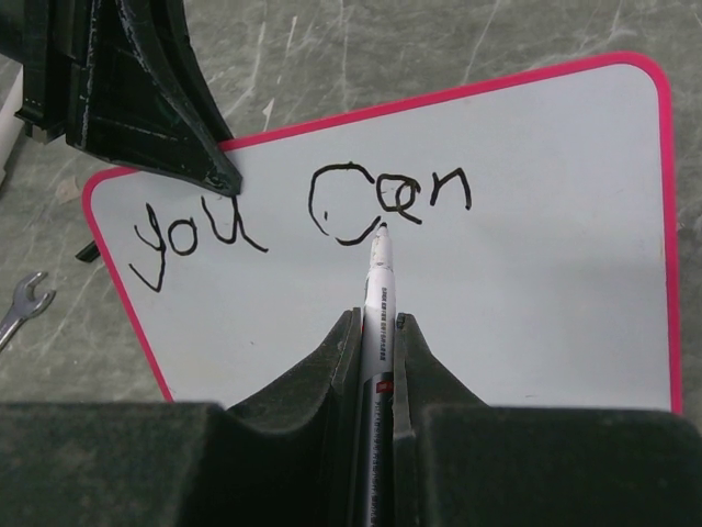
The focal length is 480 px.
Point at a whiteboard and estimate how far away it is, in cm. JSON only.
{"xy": [511, 169], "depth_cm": 26.4}
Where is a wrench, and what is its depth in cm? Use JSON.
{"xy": [26, 306], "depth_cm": 51.9}
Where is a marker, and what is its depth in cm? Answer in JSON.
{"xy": [372, 500], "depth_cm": 9.1}
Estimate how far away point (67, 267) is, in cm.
52.8
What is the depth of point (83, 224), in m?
0.540
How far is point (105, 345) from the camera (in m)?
0.486
